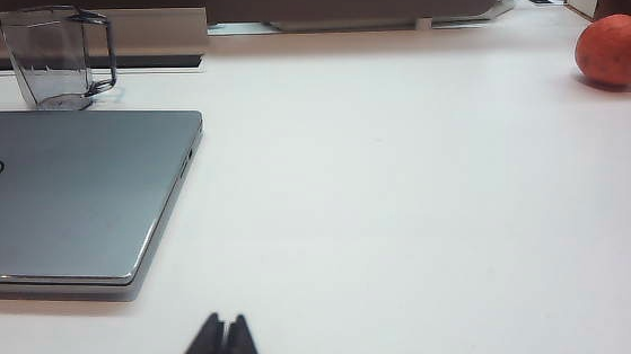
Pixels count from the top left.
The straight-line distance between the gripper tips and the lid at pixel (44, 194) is 0.33 m.
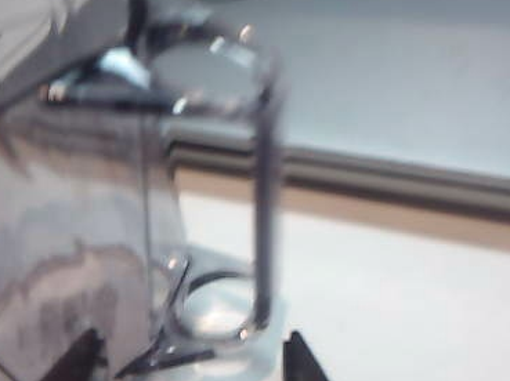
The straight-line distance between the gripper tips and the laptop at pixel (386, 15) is 0.21 m.
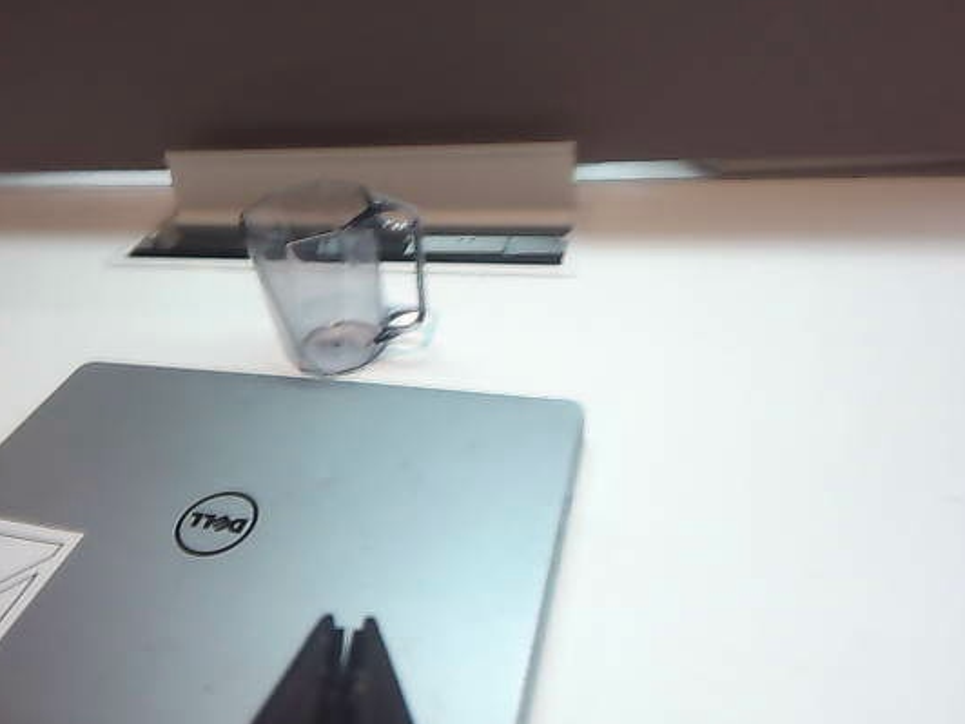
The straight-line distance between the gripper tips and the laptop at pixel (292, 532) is 0.30 m.
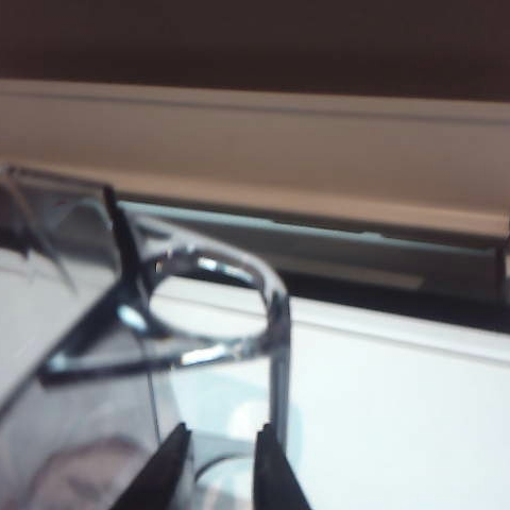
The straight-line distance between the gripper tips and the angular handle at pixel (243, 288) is 0.13 m.
